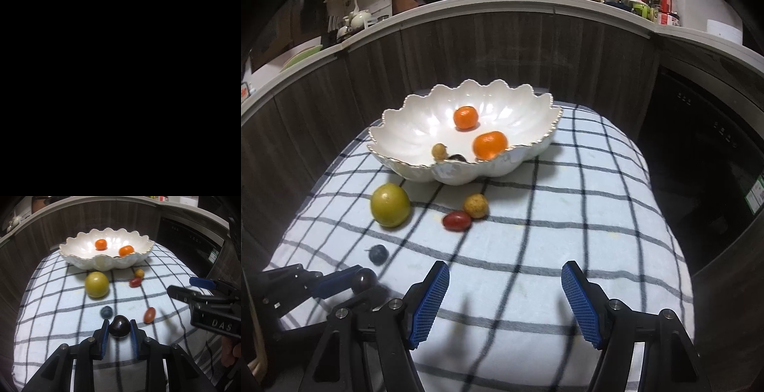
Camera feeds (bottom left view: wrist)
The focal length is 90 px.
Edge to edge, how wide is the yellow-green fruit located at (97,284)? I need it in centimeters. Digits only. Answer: 4.5
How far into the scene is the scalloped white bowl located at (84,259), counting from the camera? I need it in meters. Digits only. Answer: 0.159
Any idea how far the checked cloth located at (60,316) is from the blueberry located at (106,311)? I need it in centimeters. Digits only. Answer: 9.2
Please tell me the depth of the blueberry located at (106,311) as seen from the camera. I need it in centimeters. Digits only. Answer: 14.7
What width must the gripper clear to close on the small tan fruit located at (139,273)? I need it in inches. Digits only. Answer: 0.9
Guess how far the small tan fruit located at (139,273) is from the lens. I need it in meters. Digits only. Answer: 0.196
